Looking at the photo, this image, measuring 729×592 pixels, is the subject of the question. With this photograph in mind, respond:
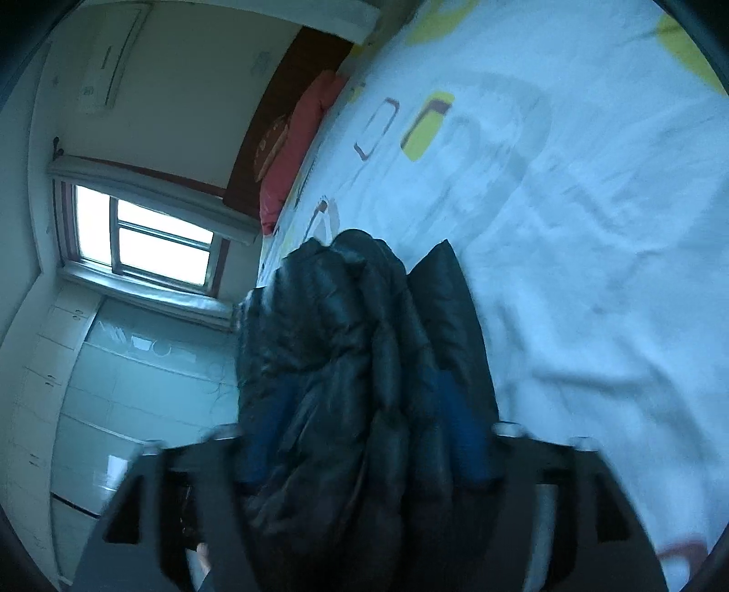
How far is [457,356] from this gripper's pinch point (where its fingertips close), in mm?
41

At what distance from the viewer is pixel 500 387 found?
0.119 m

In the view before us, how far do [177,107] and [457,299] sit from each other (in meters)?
1.956

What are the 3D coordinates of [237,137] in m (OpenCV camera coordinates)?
(-0.835, -1.028, 1.383)

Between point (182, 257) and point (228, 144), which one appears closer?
point (228, 144)

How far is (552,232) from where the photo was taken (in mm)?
110

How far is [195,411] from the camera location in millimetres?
1835

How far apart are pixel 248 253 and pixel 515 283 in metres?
2.262

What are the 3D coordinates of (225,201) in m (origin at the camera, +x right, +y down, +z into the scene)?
(-0.991, -0.682, 1.630)

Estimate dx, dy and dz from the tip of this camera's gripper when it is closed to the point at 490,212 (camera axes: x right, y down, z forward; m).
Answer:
(0.070, -0.090, 0.022)

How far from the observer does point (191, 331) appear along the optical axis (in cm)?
229.0

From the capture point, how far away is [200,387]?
2006 millimetres

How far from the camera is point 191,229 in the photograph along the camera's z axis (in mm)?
1847

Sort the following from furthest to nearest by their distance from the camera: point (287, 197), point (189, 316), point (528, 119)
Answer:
point (189, 316), point (287, 197), point (528, 119)

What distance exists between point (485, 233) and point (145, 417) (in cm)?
246.4

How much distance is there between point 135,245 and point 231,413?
170.0 cm

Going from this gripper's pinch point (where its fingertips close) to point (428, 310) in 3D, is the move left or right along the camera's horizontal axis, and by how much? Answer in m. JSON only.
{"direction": "right", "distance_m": 0.029}

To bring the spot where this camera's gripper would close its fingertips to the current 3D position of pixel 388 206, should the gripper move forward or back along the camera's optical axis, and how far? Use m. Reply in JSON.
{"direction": "forward", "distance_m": 0.140}

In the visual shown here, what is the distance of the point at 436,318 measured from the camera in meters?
0.140

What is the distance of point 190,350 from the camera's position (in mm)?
2161

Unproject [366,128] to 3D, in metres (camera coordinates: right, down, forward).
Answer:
(-0.008, -0.293, 0.408)

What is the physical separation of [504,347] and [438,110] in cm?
23.6

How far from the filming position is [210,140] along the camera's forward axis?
133.2cm

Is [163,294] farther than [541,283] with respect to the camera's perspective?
Yes

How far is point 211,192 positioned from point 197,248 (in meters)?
0.608

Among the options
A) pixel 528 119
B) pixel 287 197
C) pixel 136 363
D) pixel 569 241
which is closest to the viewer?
pixel 569 241

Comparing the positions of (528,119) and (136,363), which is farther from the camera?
(136,363)
